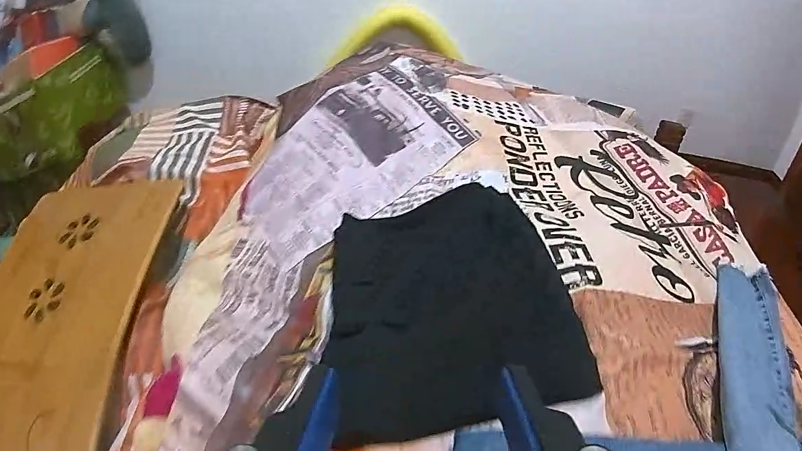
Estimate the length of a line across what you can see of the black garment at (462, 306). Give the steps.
Real size ≈ 20.9 cm
Edge pixels: (329, 339), (561, 282)
Size in the image = √((561 - 329)² + (339 - 282)²) = 239 px
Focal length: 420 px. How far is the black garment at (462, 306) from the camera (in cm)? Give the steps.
Depth = focal length · real size / size in the image = 420 · 20.9 / 239 = 36.7 cm
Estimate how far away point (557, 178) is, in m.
0.55
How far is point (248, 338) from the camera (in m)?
0.37
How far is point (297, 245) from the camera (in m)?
0.46
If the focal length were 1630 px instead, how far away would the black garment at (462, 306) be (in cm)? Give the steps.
Depth = focal length · real size / size in the image = 1630 · 20.9 / 239 = 142.5 cm
